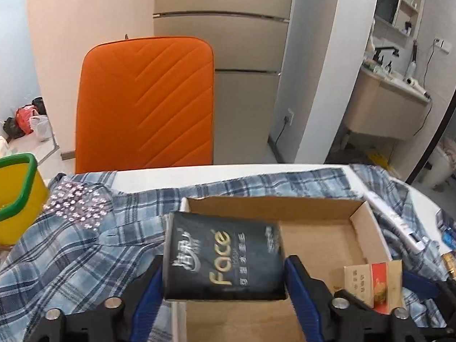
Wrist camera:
> What is the direct line distance between the black tissue pack @ (215, 258) and the blue plaid shirt @ (63, 264), in millimetres? A rough figure will do. Number only.
187
> how long is the thing, the black tissue pack
(Unit: millimetres) A rough figure will do. Number only.
59
